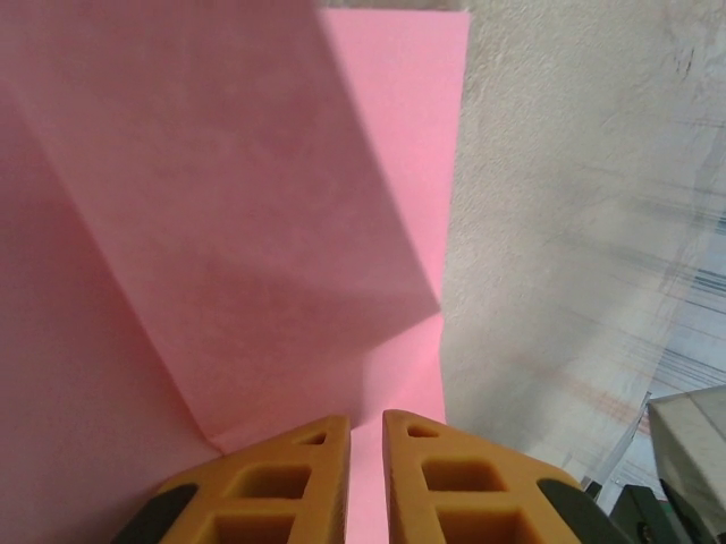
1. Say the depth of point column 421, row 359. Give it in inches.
It's roughly 4.3 inches from the lens.
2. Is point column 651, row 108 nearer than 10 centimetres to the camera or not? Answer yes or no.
No
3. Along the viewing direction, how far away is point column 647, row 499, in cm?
Close to 15.5 centimetres.
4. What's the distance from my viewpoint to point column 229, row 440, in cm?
7.2 centimetres from the camera.
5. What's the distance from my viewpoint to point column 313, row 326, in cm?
About 7.8 centimetres from the camera.
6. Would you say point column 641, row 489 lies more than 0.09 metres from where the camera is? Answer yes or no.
Yes
